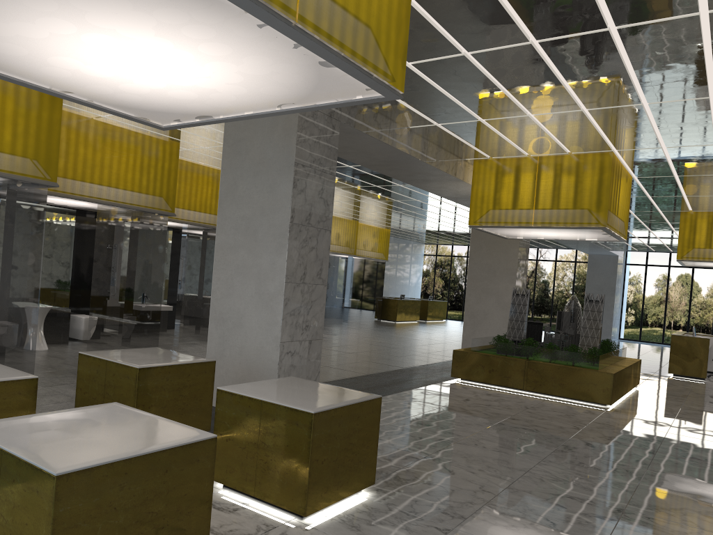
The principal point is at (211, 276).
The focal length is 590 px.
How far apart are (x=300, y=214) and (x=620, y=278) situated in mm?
37327

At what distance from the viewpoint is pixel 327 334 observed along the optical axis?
26247 mm

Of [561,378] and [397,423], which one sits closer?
[397,423]

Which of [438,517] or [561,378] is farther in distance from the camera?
[561,378]

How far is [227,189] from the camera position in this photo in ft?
35.5

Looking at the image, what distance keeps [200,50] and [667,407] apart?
15959 millimetres

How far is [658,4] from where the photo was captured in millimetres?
6760

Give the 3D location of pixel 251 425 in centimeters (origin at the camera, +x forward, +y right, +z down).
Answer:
(641, 41, 161)

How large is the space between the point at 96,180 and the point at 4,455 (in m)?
11.1

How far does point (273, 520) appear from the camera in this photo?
19.8ft

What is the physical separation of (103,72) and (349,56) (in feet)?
7.09

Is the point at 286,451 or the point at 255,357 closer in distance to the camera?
the point at 286,451

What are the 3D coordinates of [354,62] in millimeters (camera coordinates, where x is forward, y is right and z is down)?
(4613, 1108, -1662)

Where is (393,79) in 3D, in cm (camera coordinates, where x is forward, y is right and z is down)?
(509, 156, -168)

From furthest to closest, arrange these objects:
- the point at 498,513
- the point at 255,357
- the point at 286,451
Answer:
the point at 255,357 → the point at 498,513 → the point at 286,451

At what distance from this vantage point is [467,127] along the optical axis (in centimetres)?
1256

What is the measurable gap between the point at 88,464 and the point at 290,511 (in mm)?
3069

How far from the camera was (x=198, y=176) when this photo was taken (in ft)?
63.7

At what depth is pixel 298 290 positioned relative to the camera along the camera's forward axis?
10.2m

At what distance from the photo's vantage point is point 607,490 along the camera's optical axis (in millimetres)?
7823

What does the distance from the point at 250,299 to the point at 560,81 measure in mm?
6071

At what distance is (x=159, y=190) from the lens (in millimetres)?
16005

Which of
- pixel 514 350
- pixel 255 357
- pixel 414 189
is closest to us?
pixel 255 357
